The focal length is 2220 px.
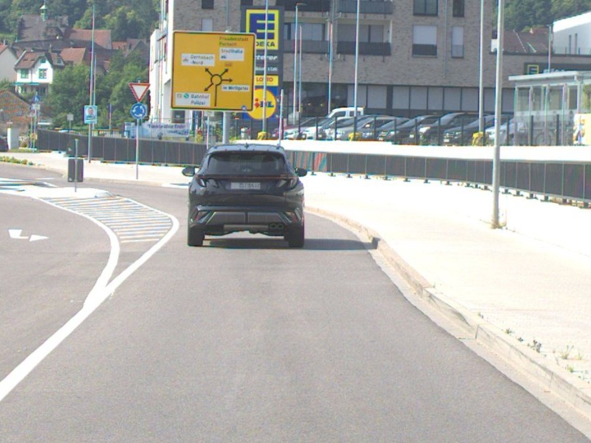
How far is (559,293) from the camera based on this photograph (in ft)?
75.3

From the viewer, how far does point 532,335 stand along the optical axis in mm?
17550

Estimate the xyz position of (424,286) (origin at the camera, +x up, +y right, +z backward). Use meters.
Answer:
(-0.74, 1.49, -25.69)

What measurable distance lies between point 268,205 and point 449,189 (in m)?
24.1

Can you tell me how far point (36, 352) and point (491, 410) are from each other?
478 cm

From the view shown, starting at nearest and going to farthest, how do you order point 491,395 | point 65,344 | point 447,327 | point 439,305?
1. point 491,395
2. point 65,344
3. point 447,327
4. point 439,305

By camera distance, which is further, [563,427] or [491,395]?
[491,395]

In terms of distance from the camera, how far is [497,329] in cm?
1836

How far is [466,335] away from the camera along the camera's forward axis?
18.9m

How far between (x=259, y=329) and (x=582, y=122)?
192 feet

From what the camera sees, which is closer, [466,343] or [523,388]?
[523,388]

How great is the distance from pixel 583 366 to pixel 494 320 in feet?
13.1

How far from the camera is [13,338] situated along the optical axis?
18354 mm

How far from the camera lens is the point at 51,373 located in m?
15.4

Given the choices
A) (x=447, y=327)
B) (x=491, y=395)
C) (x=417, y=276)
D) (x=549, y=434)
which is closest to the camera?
(x=549, y=434)

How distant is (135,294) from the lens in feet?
78.4

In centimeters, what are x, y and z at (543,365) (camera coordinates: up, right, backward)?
(-100, 173, -1558)

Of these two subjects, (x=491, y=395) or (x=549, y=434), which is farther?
(x=491, y=395)

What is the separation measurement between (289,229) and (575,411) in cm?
2146

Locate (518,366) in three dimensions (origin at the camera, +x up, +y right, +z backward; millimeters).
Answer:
(-1054, 1638, -16385)

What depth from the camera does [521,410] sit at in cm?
1346

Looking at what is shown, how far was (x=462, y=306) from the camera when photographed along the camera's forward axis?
21064 mm

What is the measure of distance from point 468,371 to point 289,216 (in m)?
18.5
